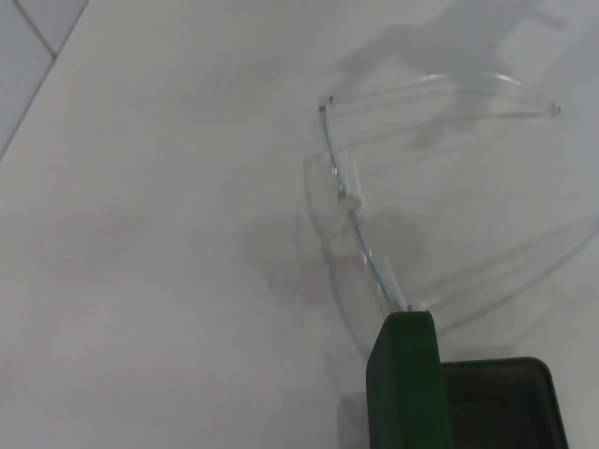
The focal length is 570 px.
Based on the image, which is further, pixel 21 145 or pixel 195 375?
pixel 21 145

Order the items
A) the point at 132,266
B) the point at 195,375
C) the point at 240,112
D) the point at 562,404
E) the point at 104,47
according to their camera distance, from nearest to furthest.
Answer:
the point at 562,404
the point at 195,375
the point at 132,266
the point at 240,112
the point at 104,47

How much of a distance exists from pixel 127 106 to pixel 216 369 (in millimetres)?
228

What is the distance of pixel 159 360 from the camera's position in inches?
12.69

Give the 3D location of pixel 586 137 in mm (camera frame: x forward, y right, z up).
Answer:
(340, 173, 53)

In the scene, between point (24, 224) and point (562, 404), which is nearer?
point (562, 404)

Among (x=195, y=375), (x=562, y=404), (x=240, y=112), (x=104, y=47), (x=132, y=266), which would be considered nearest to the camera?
(x=562, y=404)

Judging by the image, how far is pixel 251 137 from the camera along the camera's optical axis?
1.300 feet

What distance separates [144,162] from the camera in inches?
15.89

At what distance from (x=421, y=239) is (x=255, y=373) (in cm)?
12.0

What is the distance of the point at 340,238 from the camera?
1.112 ft

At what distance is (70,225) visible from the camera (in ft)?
1.27

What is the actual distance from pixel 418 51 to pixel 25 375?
33.1cm

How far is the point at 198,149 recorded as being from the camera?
15.77 inches

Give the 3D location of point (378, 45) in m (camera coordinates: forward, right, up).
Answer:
(0.419, 0.062, 0.133)

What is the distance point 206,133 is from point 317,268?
14.1cm

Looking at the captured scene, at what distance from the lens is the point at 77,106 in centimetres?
44.6

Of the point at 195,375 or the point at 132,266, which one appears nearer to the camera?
the point at 195,375

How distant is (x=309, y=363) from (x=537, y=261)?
133mm

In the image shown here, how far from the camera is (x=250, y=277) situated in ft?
1.11

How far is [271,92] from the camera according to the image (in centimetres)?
41.6

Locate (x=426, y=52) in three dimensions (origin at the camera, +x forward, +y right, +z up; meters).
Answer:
(0.405, 0.094, 0.123)
